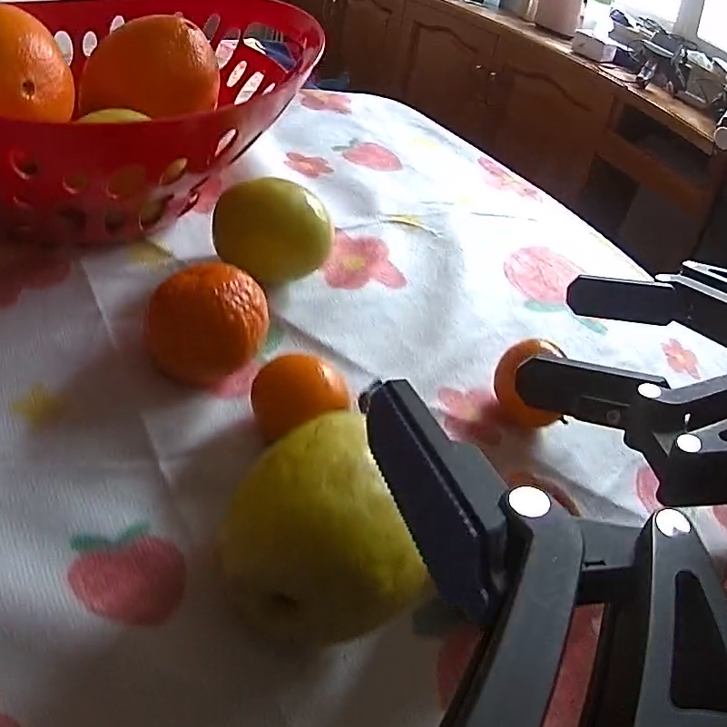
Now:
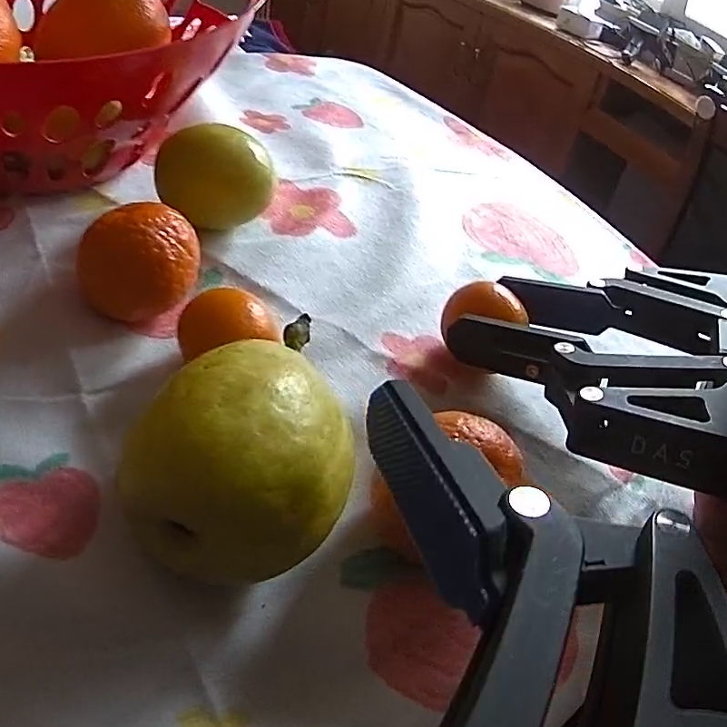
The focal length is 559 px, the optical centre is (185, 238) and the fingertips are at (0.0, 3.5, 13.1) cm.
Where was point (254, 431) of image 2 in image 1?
[362, 511]
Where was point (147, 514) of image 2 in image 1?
[250, 588]
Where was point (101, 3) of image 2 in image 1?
[151, 46]
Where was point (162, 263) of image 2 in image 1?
[237, 330]
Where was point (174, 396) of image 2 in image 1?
[280, 478]
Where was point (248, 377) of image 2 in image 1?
[350, 457]
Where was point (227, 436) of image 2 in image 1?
[337, 517]
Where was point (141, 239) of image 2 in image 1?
[216, 305]
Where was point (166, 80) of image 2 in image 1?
[232, 138]
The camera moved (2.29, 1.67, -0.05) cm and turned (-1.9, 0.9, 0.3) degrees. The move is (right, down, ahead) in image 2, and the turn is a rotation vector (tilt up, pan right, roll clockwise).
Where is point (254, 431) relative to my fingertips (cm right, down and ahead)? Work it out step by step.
Match in image 1: (362, 511)
Lens distortion: too large to triangulate
Depth by eye ≈ 11.3 cm
Right of the camera ≈ 1.5 cm
Down from the camera ≈ 4.1 cm
Offset = (right, down, depth) − fingertips = (1.5, 4.1, 11.3) − (0.0, 3.5, 13.1) = (1.5, 0.6, -1.8) cm
Between the fingers? yes
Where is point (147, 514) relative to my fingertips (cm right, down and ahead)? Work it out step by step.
Match in image 1: (250, 588)
Lens distortion: too large to triangulate
Depth by eye ≈ 11.5 cm
Right of the camera ≈ -0.9 cm
Down from the camera ≈ 6.2 cm
Offset = (right, down, depth) − fingertips = (-0.9, 6.2, 11.5) − (0.0, 3.5, 13.1) = (-0.9, 2.7, -1.6) cm
Between the fingers? no
